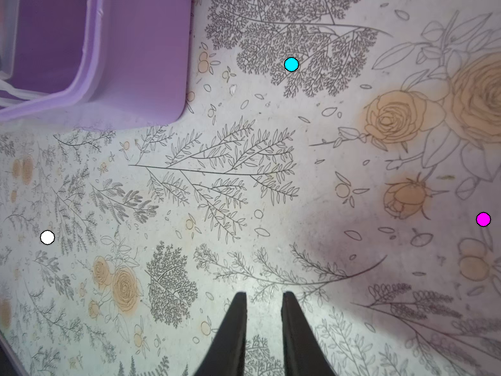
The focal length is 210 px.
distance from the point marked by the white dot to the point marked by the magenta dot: 41.8 cm.
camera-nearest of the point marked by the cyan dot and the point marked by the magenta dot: The point marked by the magenta dot.
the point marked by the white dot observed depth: 29.3 cm.
